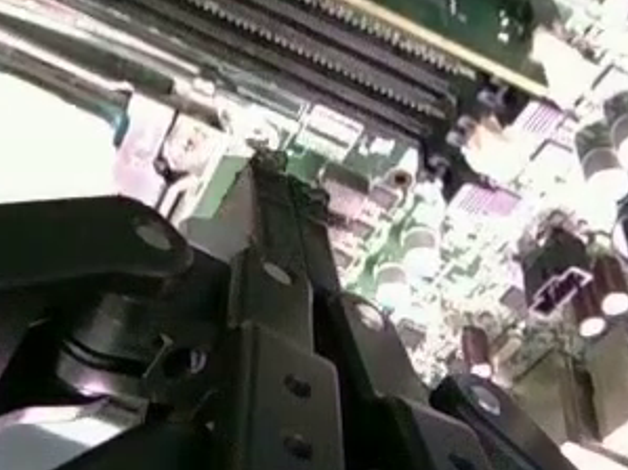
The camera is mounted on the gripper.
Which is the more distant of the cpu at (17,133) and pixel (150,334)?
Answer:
The cpu at (17,133)
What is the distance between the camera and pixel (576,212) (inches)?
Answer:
7.4 in
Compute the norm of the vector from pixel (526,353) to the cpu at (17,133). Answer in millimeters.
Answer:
133 mm
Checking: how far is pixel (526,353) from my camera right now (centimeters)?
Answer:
21.5 cm
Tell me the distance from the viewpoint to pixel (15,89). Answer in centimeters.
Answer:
16.8 cm
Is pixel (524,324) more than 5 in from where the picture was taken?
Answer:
Yes
